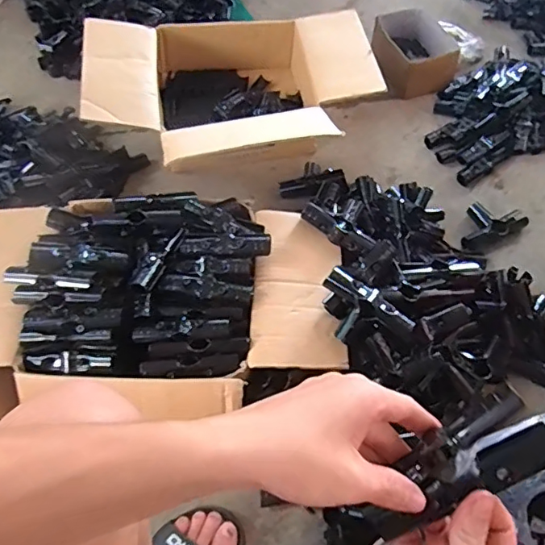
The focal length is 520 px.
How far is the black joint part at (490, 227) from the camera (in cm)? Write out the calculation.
Edges: (469, 219), (528, 219)
Physical size ≈ 11.2 cm
Size in the image = 528 − 469 = 59 px
Depth = focal length × physical size / size in the image = 520 × 11.2 / 59 = 98.7 cm
